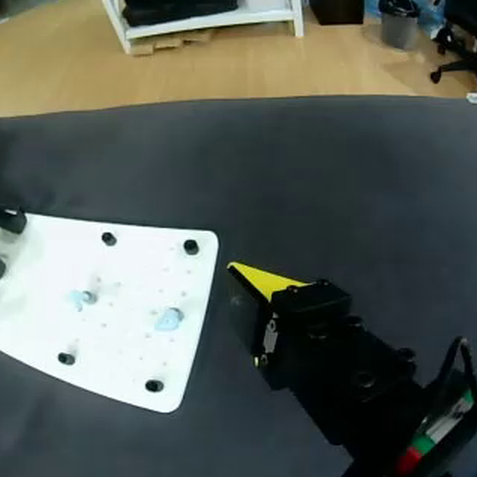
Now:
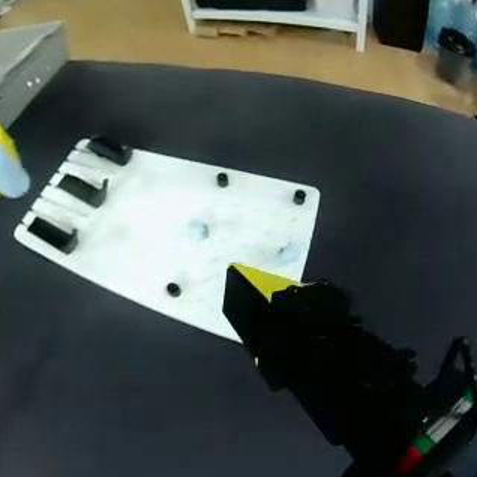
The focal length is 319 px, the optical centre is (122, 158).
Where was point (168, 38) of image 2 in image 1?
[104, 65]
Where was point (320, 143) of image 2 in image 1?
[221, 175]
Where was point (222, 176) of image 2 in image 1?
[109, 235]
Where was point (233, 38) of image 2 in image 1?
[169, 50]
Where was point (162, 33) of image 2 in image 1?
[98, 61]
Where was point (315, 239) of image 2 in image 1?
[215, 291]
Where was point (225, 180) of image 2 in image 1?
[111, 240]
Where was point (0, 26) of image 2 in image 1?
out of view
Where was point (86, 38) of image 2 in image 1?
[27, 77]
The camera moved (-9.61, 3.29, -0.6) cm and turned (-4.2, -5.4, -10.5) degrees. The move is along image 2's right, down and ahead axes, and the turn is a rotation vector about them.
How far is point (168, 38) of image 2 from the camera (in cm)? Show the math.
Match in image 1: (104, 65)
Lens distortion: too large to triangulate
Estimated depth ≈ 206.0 cm
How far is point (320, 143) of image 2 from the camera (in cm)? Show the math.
Match in image 1: (221, 175)
Lens distortion: too large to triangulate
Estimated depth ≈ 30.6 cm
